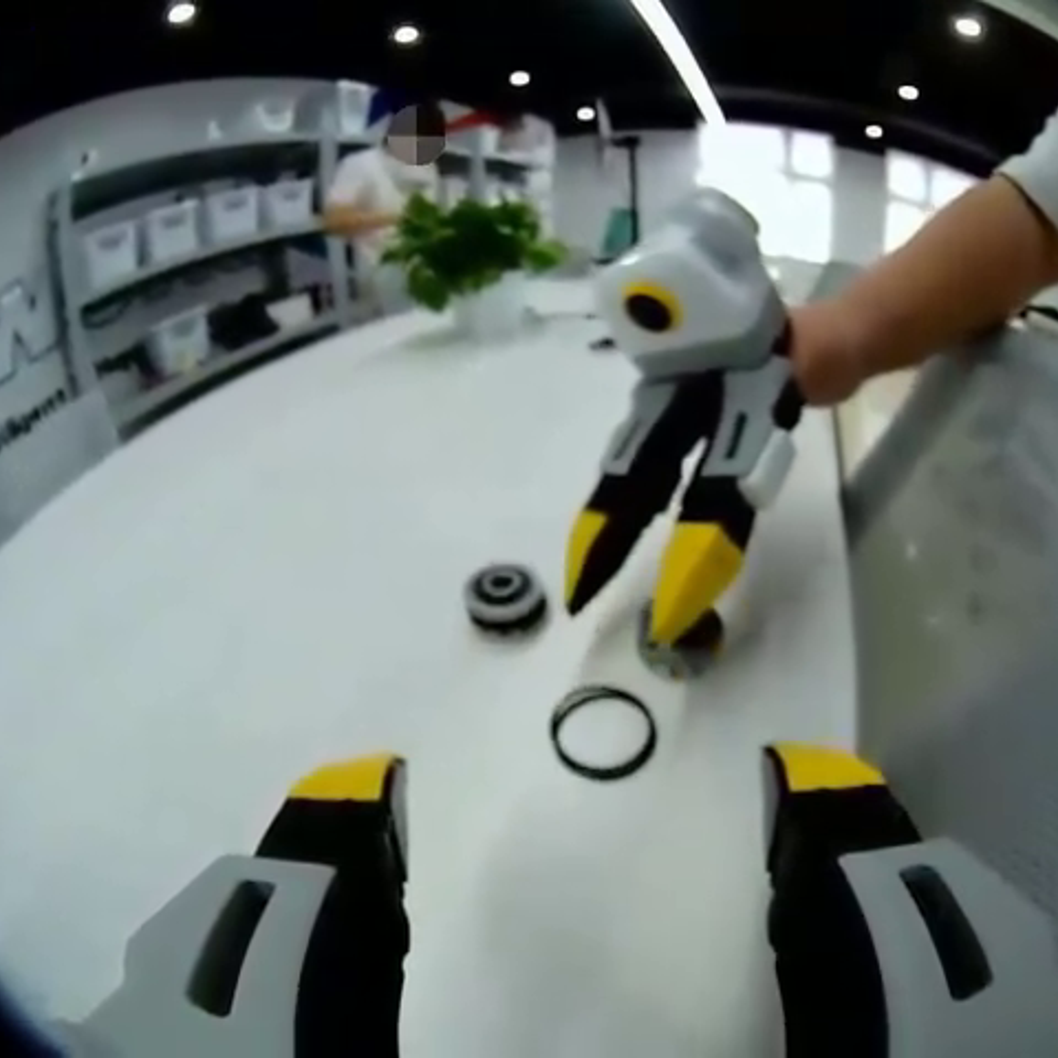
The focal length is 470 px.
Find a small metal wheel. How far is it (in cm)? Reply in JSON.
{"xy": [508, 605], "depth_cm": 23.1}
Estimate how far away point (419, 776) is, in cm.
17.2
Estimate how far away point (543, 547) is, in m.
0.298
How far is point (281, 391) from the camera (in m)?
0.696
